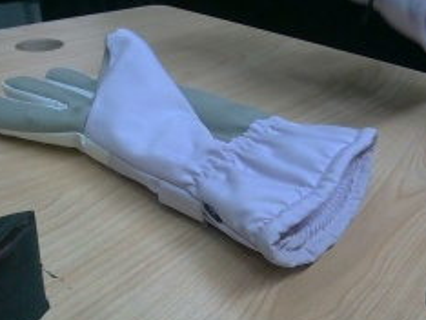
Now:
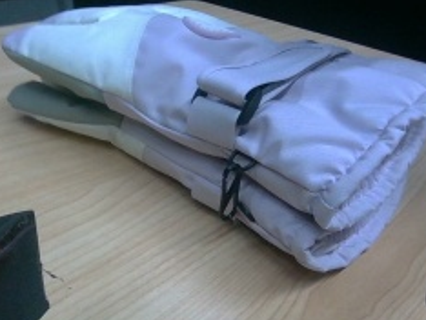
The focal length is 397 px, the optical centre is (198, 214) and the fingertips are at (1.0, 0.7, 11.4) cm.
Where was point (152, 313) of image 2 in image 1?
[129, 313]
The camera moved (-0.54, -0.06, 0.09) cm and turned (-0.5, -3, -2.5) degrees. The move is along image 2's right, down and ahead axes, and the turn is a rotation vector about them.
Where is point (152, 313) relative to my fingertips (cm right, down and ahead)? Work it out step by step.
In image 1: (129, 313)
Lens distortion: small
With the camera's turn undone = (129, 313) rotated by (0.5, 3, 2.5) degrees = (146, 306)
Parallax in y = 306 - 313 = -7 px, too small to triangulate
Estimated depth: about 15.2 cm
Right of the camera = (x - centre x) * depth / focal length = (152 - 198) * 15.2 / 397 = -1.8 cm
Down from the camera = (y - centre y) * depth / focal length = (313 - 214) * 15.2 / 397 = 3.8 cm
From the fingertips = (right, down, depth) - fingertips = (-1.8, 3.8, 15.2) - (1.0, 0.7, 11.4) = (-2.8, 3.1, 3.8) cm
If I closed now, would that point be between the fingertips? no
